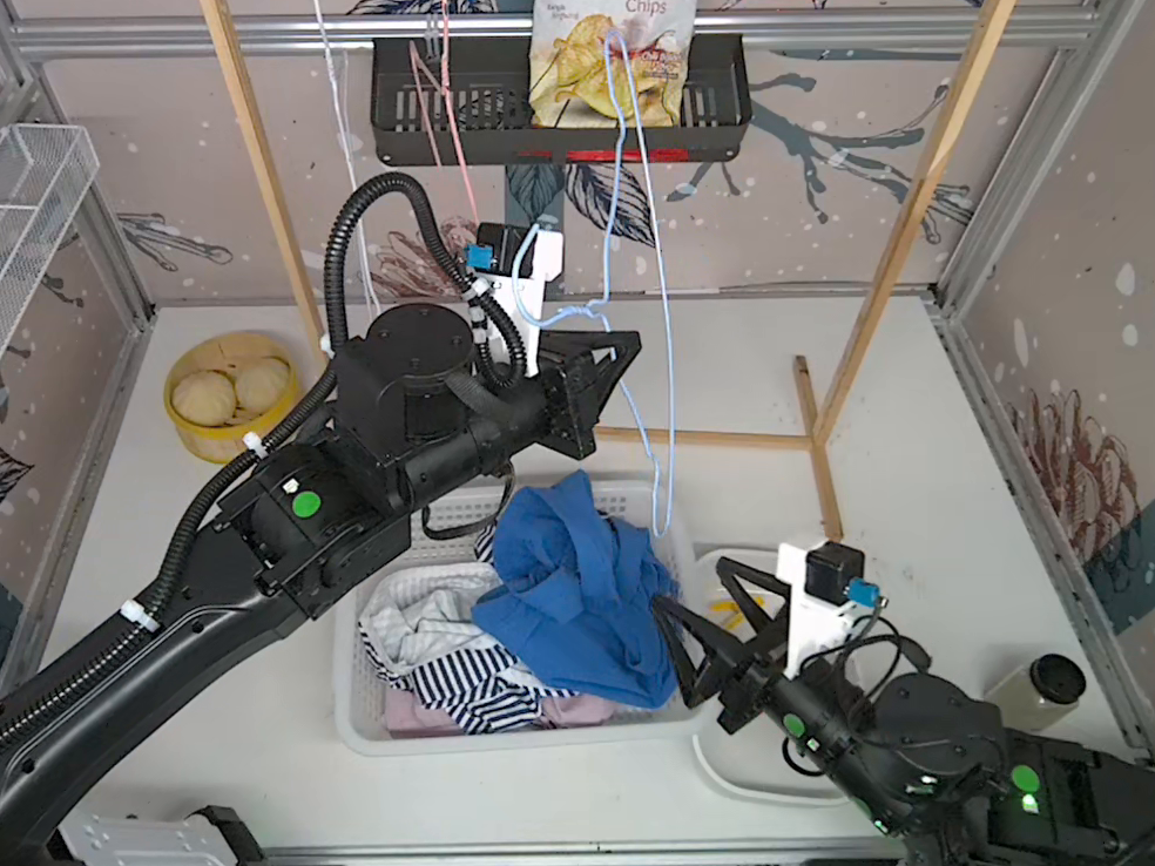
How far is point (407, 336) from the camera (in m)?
0.450
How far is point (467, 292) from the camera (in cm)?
50.3
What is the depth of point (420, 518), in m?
0.562
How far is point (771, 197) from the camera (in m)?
1.200
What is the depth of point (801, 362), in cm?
113.3
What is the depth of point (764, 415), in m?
1.103
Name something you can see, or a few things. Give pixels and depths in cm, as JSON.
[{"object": "white wire mesh shelf", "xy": [5, 232], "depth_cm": 87.4}]
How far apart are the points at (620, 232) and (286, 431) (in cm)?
82.6
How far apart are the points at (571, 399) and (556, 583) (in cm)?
33.8
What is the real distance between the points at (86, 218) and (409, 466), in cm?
83.9
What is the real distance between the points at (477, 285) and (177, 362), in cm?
71.1
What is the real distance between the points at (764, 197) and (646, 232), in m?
0.171
